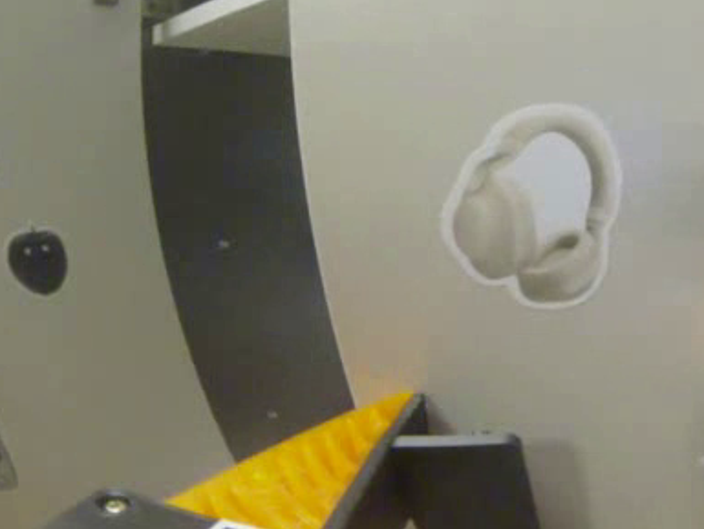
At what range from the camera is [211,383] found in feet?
1.377

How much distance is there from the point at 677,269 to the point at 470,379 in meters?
0.067

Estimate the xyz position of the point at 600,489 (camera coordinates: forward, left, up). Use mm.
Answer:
(153, -65, -79)

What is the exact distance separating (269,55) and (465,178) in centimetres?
37.2

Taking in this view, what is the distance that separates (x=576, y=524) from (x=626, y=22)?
16.7 centimetres

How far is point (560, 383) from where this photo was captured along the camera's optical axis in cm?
14.9

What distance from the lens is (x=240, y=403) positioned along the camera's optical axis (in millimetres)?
442

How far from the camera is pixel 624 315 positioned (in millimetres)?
136

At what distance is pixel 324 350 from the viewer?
525 millimetres

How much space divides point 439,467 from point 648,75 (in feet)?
0.400

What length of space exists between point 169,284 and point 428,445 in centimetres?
29.2

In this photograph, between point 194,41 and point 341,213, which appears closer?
point 341,213

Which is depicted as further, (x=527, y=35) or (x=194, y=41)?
(x=194, y=41)

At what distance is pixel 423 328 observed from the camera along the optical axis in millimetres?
165

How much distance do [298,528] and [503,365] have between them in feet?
0.266

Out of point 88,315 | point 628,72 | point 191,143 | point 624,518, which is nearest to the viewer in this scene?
point 628,72

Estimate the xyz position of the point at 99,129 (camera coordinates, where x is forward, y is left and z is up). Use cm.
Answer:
(34.3, 16.7, 8.3)

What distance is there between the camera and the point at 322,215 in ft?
0.569

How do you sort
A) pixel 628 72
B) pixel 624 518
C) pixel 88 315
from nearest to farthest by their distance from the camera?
pixel 628 72 → pixel 624 518 → pixel 88 315

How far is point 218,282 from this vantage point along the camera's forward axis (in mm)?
434

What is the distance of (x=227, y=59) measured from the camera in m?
0.433

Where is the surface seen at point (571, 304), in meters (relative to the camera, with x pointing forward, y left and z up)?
(0.143, -0.055, -0.013)

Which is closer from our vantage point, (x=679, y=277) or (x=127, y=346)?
(x=679, y=277)
